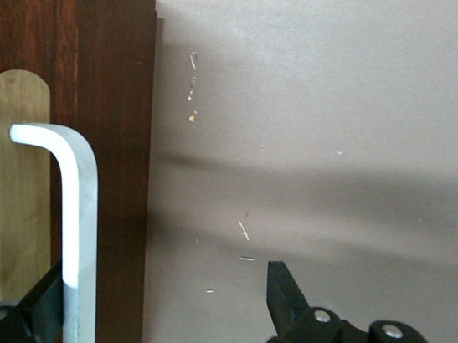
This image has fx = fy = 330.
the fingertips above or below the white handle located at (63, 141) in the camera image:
below
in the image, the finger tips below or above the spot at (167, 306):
above
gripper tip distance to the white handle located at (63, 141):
8.5 cm
